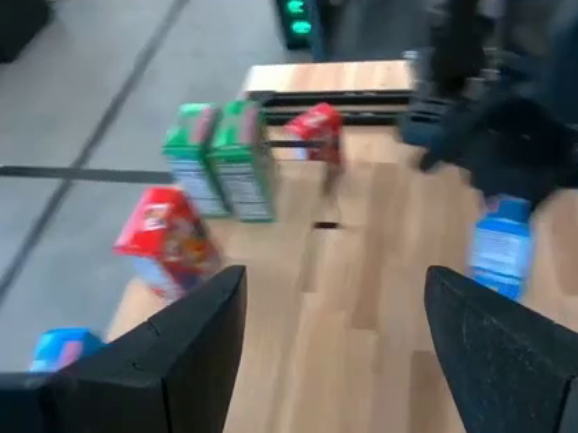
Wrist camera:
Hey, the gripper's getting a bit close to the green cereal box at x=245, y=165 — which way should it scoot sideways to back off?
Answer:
Right
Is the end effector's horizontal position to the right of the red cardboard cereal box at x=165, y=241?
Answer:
Yes
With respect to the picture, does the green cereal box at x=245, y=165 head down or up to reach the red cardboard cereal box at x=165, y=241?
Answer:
Down
